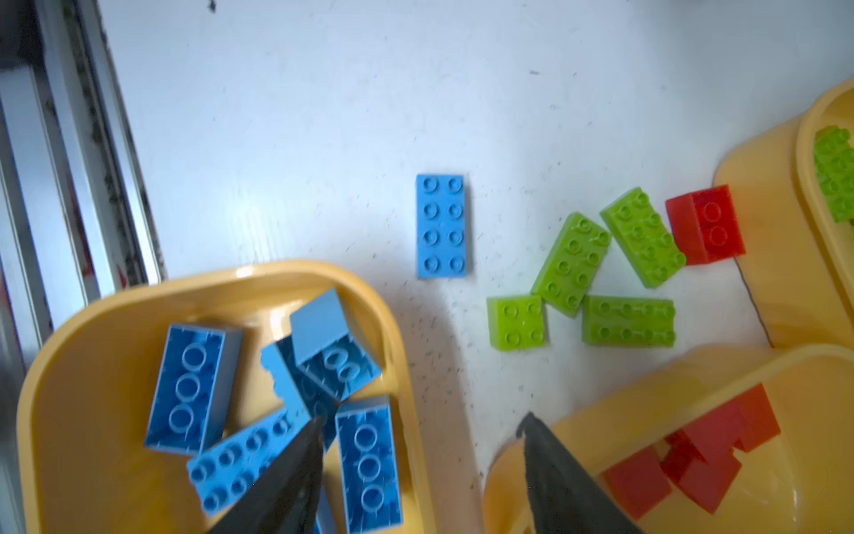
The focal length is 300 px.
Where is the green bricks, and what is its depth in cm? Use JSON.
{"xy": [572, 263], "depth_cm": 21.0}
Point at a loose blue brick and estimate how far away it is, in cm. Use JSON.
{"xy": [441, 225], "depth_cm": 19.4}
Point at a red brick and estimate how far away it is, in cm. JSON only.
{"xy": [706, 223], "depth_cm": 21.3}
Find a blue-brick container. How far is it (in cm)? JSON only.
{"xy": [92, 314], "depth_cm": 13.1}
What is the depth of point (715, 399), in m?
0.15
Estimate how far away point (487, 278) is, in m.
0.21
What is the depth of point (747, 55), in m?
0.25
